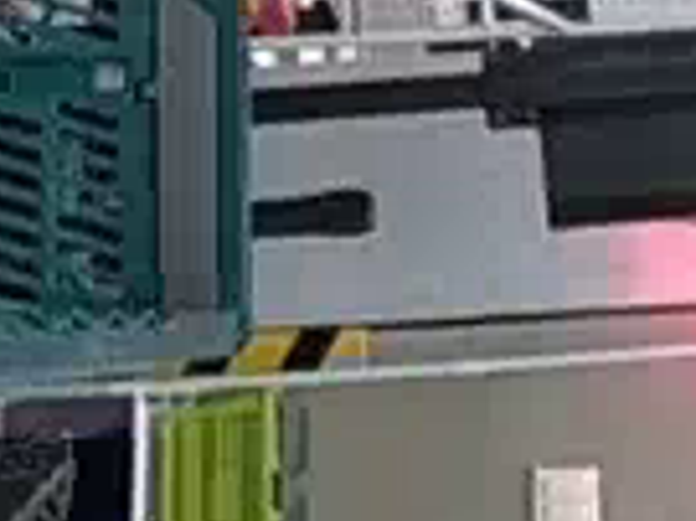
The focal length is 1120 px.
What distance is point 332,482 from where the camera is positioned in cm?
225.8

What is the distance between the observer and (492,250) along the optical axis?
7.347 ft

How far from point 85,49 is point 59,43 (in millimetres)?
13

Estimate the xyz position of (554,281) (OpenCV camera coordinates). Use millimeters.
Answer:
(415, 41, 2215)

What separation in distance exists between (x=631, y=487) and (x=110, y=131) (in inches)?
70.03

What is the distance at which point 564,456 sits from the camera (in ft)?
7.102

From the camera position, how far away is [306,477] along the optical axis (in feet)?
7.109

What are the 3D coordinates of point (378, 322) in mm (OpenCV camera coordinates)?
(70, 121, 2285)

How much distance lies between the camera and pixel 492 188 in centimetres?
224.4

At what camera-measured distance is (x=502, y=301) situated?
2234mm

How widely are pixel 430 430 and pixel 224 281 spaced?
1.747 metres

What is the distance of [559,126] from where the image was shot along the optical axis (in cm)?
152.5

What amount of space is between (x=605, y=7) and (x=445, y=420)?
985 mm

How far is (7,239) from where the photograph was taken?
0.547 metres

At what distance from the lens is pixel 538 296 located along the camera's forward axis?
2220mm

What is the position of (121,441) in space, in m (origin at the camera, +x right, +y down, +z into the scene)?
(-0.384, 0.310, 2.084)
